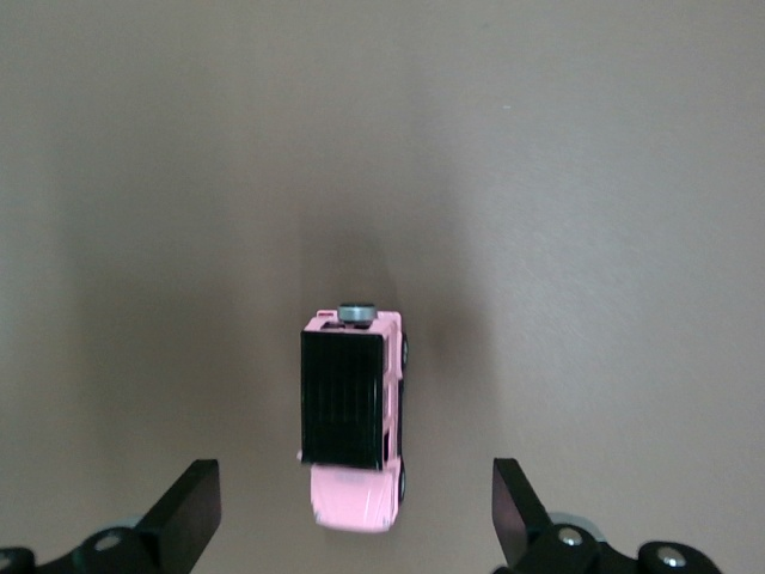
Prompt: What is the depth value of the pink jeep toy at [354, 352] in cm?
Response: 21.0

Prompt: From the wrist cam's point of view, where is the pink jeep toy at [354, 352] relative to the gripper's aim, horizontally and vertically in cm? Count right and down as positive.
Response: (-0.4, -3.1)

